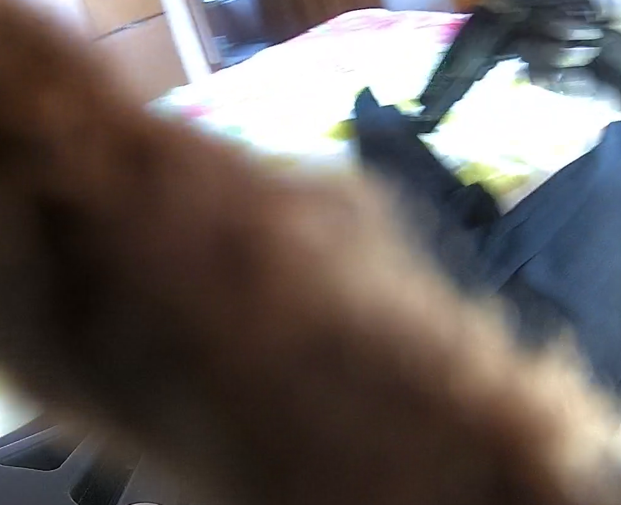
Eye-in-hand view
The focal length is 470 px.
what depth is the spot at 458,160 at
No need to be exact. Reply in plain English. The distance between the lens and the spot at 458,160 is 38 centimeters.
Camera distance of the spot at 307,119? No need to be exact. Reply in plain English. The camera sees the spot at 307,119 at a depth of 56 centimeters.
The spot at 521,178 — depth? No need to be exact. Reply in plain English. The camera is separated from the spot at 521,178 by 34 centimeters.
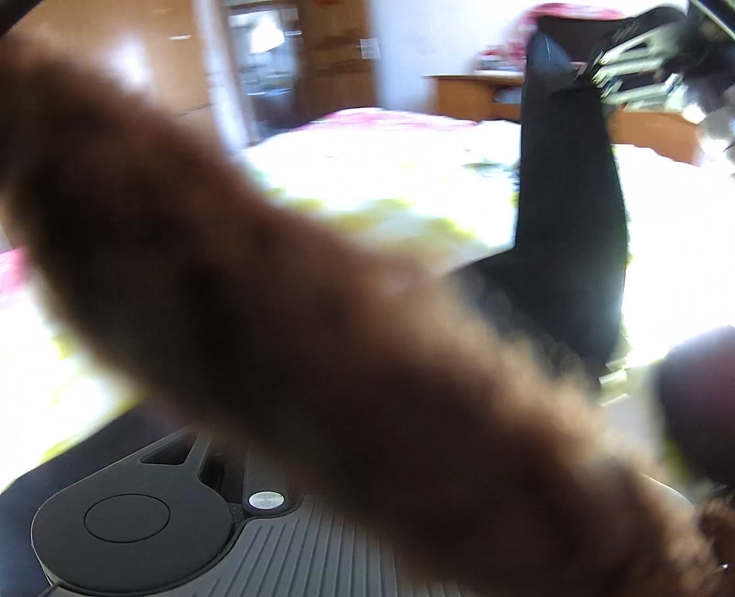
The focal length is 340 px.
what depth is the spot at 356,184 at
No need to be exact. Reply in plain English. The distance between the lens and the spot at 356,184 is 48 centimeters.
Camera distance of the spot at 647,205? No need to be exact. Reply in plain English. The camera sees the spot at 647,205 at a depth of 37 centimeters.
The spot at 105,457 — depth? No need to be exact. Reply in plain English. The camera is separated from the spot at 105,457 by 16 centimeters.
